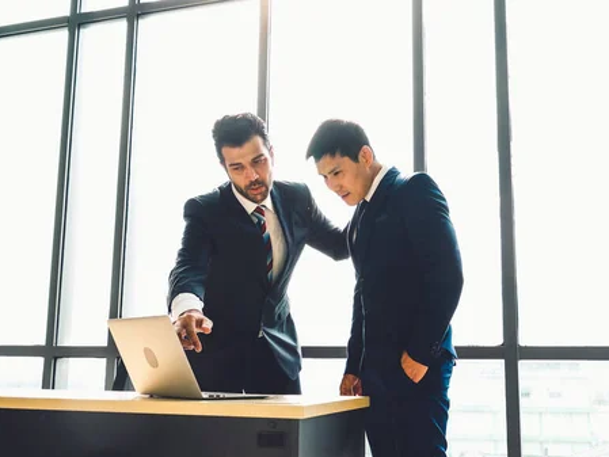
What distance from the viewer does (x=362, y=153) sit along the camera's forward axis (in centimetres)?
218

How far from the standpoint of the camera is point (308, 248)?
3283mm

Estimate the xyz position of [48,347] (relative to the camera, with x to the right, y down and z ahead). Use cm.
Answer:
(-122, 57, 360)

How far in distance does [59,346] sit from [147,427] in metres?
2.11

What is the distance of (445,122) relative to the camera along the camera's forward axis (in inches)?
124

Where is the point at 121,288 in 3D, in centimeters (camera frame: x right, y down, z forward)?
(-85, 28, 350)

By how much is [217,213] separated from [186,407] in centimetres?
93

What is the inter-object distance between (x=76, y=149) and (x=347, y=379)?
2203mm

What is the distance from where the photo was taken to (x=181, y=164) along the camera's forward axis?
11.8 ft

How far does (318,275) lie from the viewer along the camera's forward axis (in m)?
3.23

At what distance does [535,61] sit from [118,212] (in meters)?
1.98

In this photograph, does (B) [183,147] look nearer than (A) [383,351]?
No

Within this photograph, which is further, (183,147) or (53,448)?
(183,147)

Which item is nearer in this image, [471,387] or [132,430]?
[132,430]

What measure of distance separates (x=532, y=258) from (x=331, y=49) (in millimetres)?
1308

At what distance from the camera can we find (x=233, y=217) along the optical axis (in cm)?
239

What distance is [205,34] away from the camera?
3676mm

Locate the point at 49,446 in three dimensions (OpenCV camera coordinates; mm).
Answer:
(-588, 504, 1746)

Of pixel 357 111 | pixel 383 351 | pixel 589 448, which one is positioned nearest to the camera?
pixel 383 351

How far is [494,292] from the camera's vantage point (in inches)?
116

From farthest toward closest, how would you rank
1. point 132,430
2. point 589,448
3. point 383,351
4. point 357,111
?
point 357,111 → point 589,448 → point 383,351 → point 132,430

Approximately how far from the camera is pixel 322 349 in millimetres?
3157

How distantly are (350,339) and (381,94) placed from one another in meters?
1.42
